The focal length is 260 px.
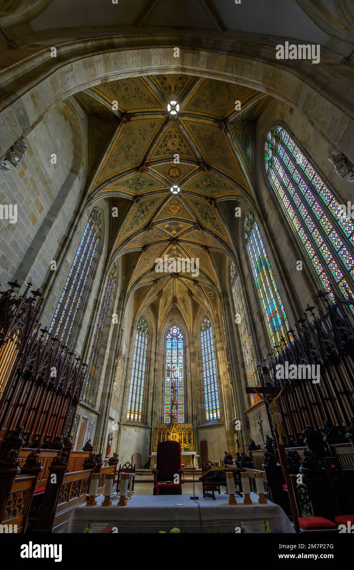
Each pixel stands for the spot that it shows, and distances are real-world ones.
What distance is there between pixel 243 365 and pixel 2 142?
13.6 meters

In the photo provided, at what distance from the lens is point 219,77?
7.79m

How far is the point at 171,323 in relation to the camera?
82.0 feet

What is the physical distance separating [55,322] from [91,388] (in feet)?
18.4

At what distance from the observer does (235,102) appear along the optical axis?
10.5 m

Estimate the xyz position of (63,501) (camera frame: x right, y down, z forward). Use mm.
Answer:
(-1747, 3334, 3979)

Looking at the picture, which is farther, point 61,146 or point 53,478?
point 61,146

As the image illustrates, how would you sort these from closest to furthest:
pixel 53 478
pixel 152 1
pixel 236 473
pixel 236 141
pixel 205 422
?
pixel 53 478 < pixel 236 473 < pixel 152 1 < pixel 236 141 < pixel 205 422

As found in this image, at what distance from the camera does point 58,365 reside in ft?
26.6

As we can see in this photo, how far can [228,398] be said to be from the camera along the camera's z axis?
58.6 feet

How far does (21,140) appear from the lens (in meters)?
5.39

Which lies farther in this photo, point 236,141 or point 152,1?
point 236,141

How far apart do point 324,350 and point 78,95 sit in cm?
1235

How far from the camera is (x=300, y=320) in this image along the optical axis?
7.31 metres

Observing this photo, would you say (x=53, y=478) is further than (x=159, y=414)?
No

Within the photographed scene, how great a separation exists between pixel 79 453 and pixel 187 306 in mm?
18615

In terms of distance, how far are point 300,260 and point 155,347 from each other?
17.5 meters

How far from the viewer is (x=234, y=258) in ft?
49.1

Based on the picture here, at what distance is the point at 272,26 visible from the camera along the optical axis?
22.6 feet

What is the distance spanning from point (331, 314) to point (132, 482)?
6307 mm

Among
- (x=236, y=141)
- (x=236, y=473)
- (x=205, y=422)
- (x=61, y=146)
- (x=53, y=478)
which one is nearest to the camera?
(x=53, y=478)

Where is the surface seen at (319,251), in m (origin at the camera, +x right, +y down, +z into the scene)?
(4.07, -0.94, 7.35)

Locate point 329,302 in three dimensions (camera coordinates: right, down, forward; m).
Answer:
(3.97, 0.45, 6.71)
